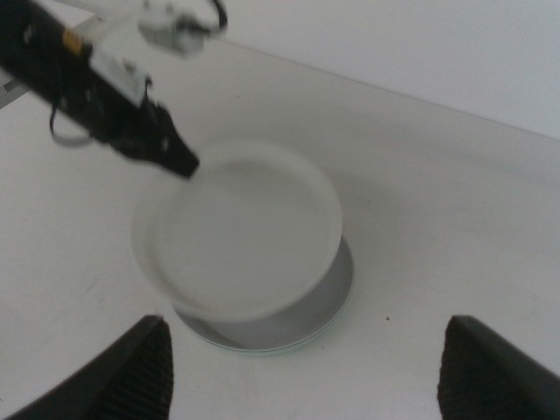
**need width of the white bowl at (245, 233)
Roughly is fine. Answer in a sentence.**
Edge to edge, the white bowl at (245, 233) spans 189 mm.

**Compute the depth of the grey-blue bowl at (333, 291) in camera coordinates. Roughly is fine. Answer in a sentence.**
Judging by eye, the grey-blue bowl at (333, 291) is 516 mm from the camera.

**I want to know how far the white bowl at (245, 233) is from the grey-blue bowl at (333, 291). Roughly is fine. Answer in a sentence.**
As the crow flies, the white bowl at (245, 233) to the grey-blue bowl at (333, 291) is 104 mm.

